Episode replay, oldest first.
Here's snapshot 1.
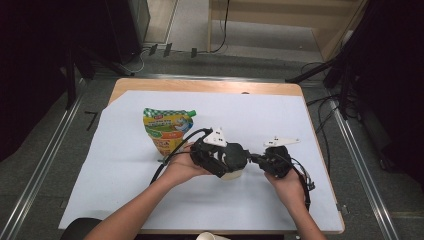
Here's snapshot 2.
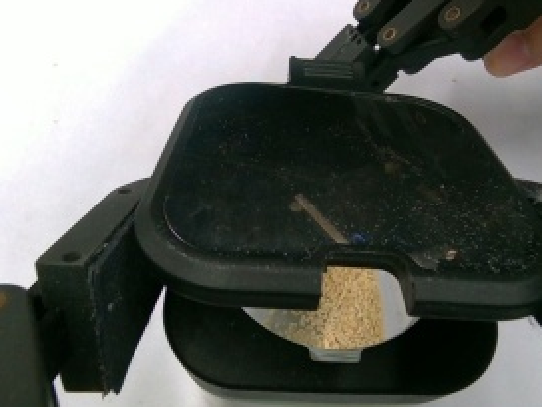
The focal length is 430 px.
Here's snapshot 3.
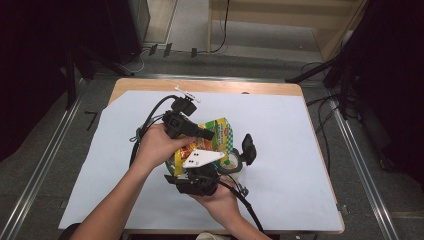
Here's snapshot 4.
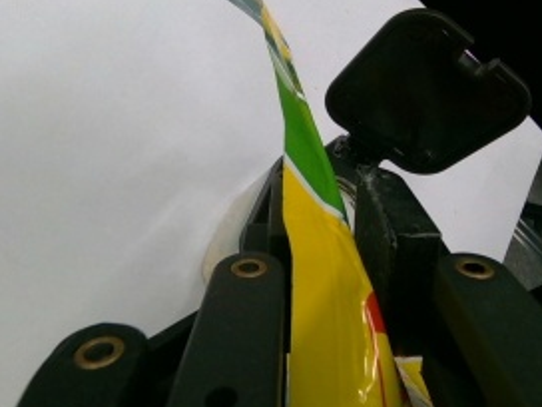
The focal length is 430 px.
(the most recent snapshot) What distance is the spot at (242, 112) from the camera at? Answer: 30.4 cm
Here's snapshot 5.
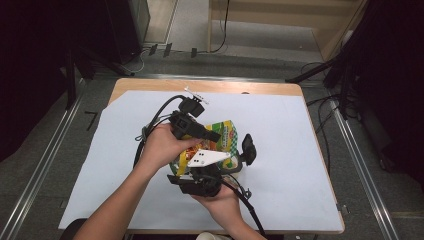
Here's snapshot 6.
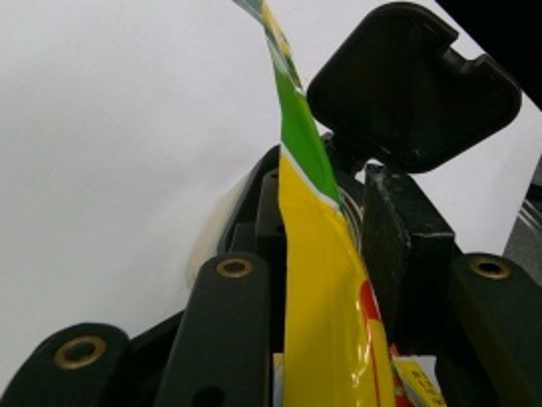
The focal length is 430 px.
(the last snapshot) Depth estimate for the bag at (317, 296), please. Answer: 7.9 cm
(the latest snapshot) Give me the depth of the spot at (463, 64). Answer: 16.0 cm
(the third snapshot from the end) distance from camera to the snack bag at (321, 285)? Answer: 8.2 cm
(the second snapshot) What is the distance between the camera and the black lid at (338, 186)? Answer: 8.1 cm
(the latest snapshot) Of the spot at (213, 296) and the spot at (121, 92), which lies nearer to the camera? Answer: the spot at (213, 296)
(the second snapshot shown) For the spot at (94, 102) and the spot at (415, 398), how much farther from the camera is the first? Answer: 15.1 cm
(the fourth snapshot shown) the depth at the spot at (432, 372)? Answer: 7.4 cm
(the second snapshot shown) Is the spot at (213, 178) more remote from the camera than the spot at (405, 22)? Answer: no
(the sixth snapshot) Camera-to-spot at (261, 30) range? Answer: 32.1 cm
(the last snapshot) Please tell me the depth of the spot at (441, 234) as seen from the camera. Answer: 7.7 cm
